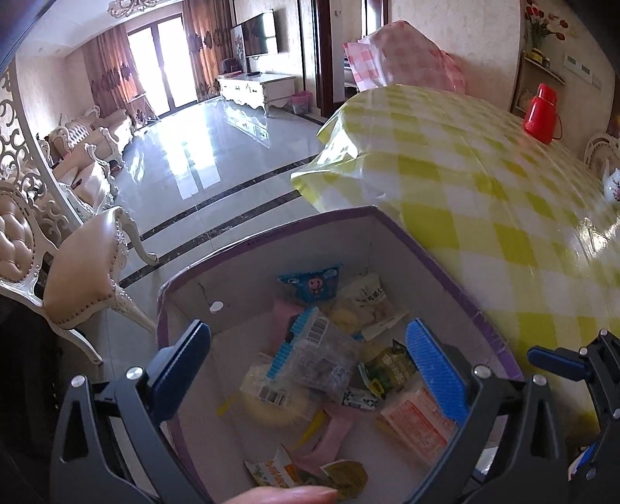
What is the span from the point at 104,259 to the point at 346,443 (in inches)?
36.16

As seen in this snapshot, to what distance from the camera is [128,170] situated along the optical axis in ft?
7.01

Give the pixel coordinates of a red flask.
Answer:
(540, 114)

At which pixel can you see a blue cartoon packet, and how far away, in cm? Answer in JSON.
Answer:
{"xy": [311, 285], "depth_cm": 26.2}

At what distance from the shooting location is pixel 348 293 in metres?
0.30

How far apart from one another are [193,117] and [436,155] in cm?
404.2

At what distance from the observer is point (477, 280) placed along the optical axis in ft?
0.56

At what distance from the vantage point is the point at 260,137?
2215mm

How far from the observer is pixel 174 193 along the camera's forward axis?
66.05 inches

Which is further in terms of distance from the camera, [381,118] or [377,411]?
[381,118]

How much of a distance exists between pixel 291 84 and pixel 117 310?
9.953 ft

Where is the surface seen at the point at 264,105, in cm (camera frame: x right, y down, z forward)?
(-57.3, -188.8, 253.3)

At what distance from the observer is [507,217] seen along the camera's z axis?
21.9cm

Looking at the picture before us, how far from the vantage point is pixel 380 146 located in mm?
317

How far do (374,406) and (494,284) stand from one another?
0.17 metres

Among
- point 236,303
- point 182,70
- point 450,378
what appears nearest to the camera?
point 450,378

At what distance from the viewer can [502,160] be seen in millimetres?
323

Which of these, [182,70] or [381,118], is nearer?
[381,118]

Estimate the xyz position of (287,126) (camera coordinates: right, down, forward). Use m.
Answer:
(-0.244, -1.438, 2.372)
